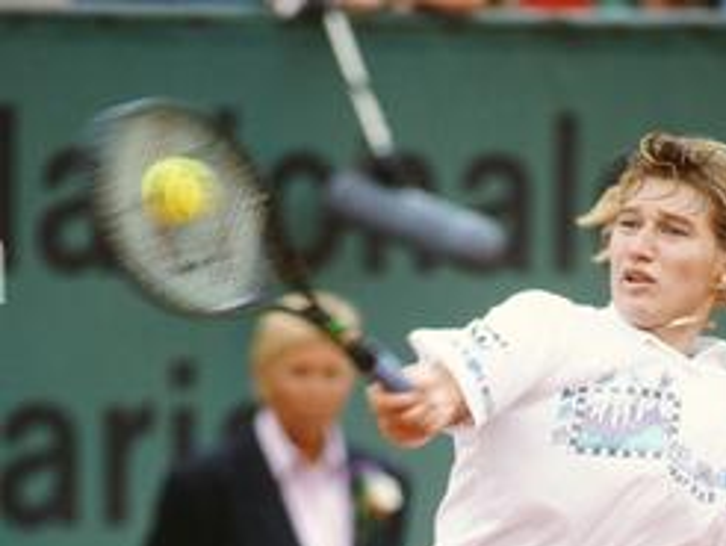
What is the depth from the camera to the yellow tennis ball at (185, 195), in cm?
964.8
